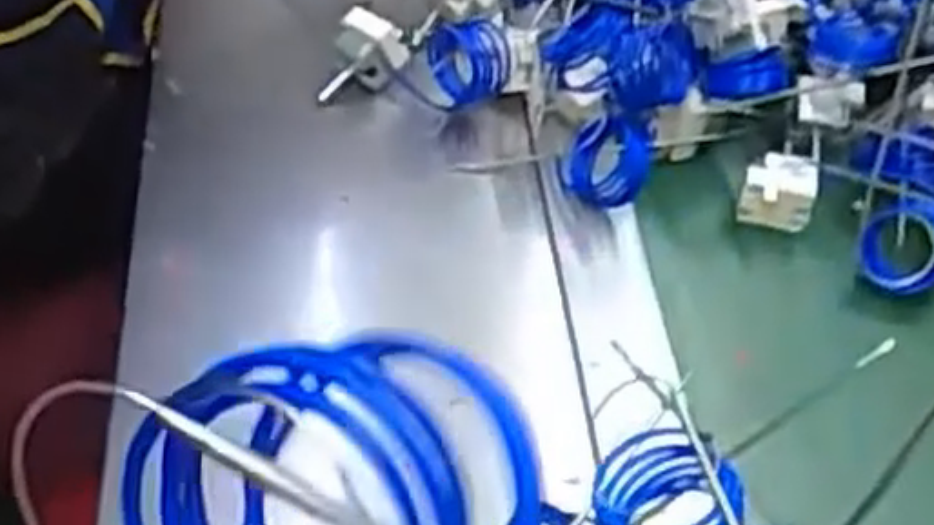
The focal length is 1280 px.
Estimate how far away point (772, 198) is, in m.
0.670
